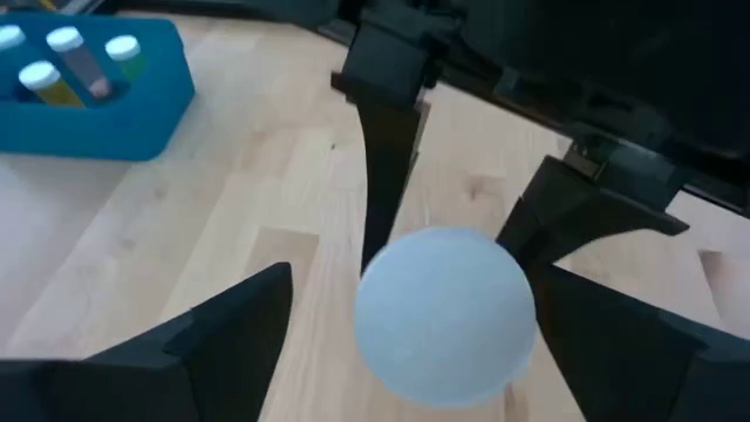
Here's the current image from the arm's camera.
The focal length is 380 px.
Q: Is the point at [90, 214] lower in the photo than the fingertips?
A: No.
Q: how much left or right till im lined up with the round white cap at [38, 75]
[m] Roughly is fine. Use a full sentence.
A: For the fingers to line up with the round white cap at [38, 75], the hand should shift 0.29 m to the left.
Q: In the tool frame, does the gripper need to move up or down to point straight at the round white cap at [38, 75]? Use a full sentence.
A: In the gripper's own frame, pointing straight at the round white cap at [38, 75] requires the gripper to move up.
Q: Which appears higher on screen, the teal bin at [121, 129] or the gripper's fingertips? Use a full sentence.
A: In the camera image, the teal bin at [121, 129] appears higher than the gripper's fingertips.
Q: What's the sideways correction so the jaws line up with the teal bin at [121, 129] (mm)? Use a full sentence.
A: The arm's lateral step to align the jaws with the teal bin at [121, 129] is 219 mm to the left.
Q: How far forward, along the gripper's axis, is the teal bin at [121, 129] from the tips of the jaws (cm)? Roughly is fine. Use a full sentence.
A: Along the tool axis, the teal bin at [121, 129] sits beyond the tool tip by 21 cm.
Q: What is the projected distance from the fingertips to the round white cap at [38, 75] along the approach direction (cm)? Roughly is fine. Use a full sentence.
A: The forward offset of the round white cap at [38, 75] from the gripper's fingertips along the approach axis is 23 cm.
